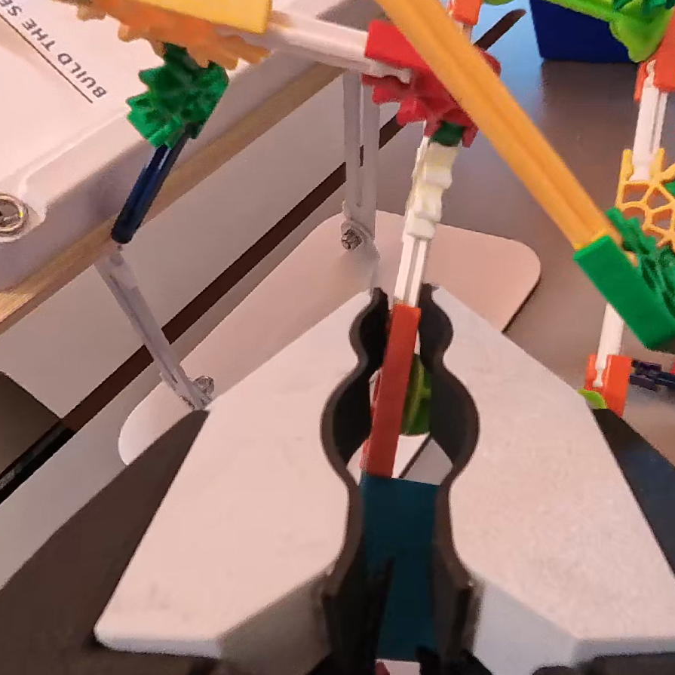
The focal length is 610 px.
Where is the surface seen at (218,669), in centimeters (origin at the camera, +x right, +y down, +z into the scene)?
(-1.1, 3.3, 6.2)

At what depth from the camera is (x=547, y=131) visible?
16.79 inches

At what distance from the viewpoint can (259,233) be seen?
0.461 metres

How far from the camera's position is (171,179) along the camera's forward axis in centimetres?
20.1

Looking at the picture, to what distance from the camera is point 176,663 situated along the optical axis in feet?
0.205

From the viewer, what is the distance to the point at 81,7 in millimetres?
115

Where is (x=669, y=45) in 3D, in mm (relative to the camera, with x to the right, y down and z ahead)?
(82, -71, 141)

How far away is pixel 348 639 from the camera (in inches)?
2.98

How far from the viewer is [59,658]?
0.210 ft

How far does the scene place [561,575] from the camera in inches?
2.60

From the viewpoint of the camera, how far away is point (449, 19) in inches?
3.66
